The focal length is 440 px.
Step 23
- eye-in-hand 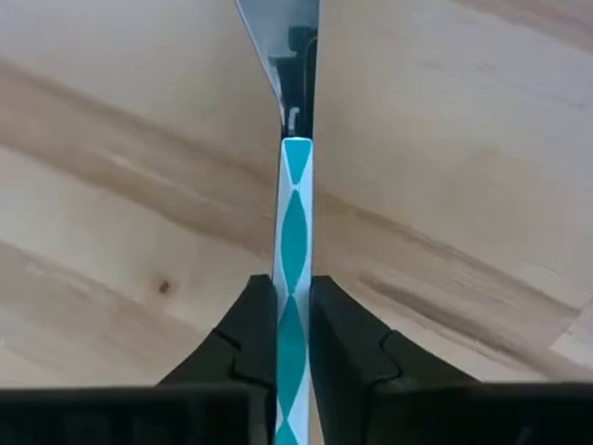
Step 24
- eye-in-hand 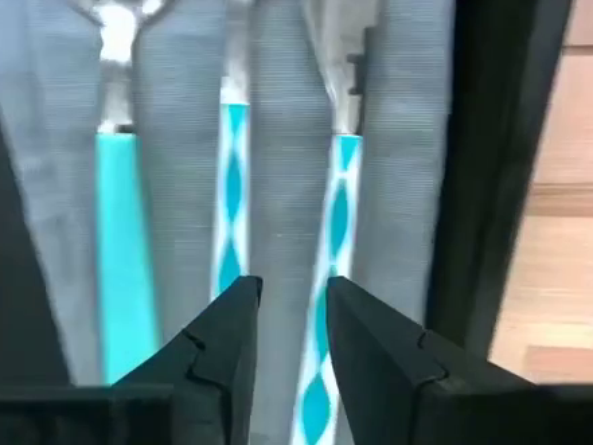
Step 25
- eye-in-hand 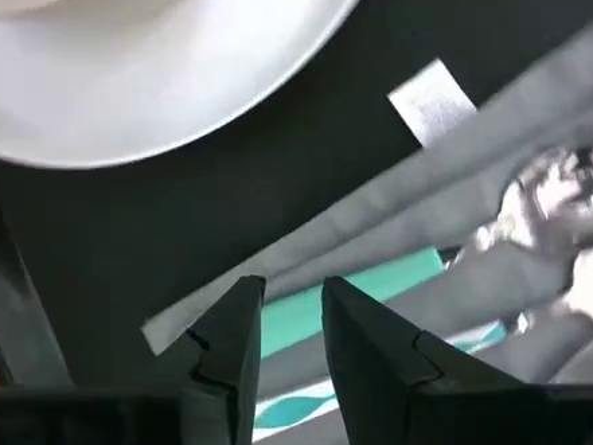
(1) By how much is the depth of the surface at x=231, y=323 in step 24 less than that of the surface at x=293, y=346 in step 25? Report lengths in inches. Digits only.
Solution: 3.9
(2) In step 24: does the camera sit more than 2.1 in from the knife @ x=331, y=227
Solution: Yep.
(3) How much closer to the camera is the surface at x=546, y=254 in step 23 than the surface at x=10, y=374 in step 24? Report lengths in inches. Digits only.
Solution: 1.8
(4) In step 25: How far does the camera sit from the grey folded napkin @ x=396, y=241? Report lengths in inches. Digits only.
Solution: 7.0
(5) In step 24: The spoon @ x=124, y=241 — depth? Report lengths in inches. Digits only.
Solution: 5.1
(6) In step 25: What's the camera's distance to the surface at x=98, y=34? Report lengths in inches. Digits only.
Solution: 7.4
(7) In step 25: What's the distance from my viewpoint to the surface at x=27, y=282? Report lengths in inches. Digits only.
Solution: 7.9
